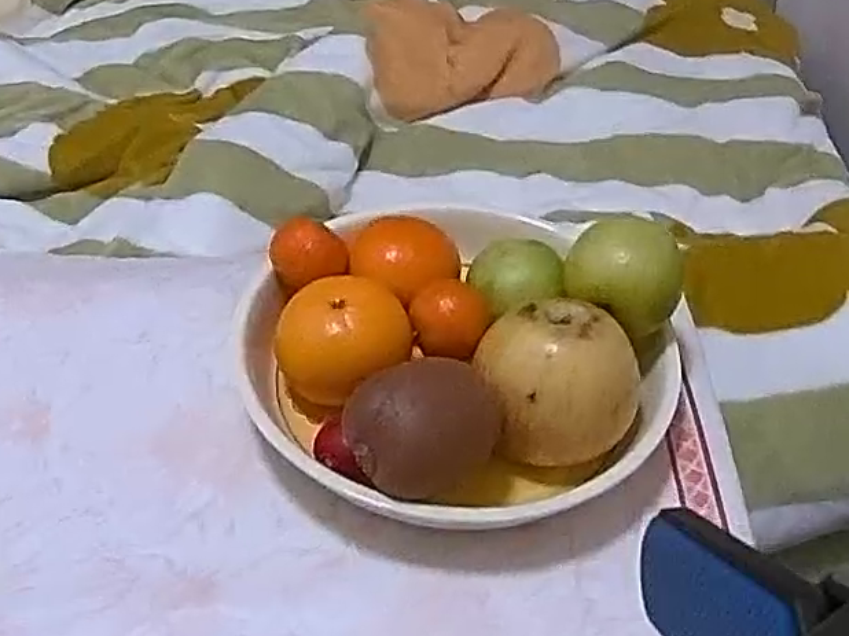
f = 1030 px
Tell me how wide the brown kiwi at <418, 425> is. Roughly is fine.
2 inches
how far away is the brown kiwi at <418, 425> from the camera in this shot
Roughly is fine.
15 inches
